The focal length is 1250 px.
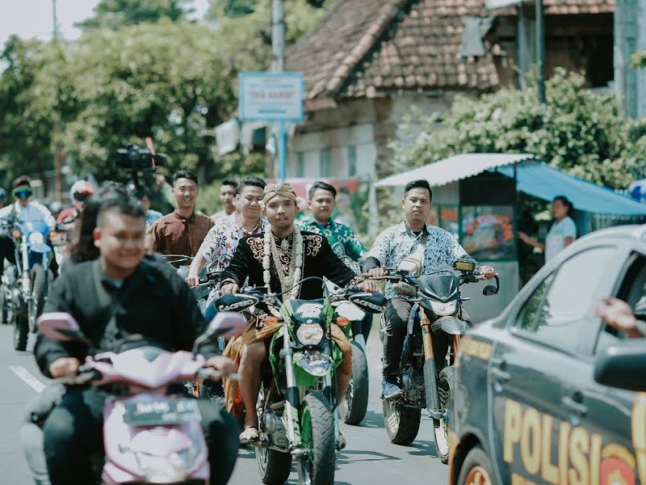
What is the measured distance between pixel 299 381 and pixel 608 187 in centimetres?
1373

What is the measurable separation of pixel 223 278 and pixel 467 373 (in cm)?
237

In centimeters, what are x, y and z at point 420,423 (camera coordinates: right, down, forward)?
(77, 143, 983)

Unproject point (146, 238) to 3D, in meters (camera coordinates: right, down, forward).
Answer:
(-0.81, -0.02, 5.69)

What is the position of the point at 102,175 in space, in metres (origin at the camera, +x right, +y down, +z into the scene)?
(-7.23, -2.21, 40.74)

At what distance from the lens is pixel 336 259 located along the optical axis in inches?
302

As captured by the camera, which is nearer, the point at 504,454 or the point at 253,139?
the point at 504,454

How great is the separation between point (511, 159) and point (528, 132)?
478 cm

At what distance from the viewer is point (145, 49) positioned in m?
38.8

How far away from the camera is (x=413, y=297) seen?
27.9 ft

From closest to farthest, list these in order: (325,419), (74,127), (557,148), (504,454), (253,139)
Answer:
1. (504,454)
2. (325,419)
3. (557,148)
4. (253,139)
5. (74,127)

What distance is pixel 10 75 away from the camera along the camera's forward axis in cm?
4553

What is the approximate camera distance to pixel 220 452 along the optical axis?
15.9 feet

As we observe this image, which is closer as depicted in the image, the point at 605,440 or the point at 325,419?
the point at 605,440

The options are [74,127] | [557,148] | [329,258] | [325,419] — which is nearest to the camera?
[325,419]

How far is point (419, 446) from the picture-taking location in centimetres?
903

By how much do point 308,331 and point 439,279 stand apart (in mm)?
1696

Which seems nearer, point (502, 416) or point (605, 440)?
point (605, 440)

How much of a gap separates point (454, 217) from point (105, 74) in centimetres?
2354

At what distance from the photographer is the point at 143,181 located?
14.4 metres

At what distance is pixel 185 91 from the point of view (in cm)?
3904

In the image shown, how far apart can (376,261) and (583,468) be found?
4772mm

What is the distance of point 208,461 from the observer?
4.83 metres
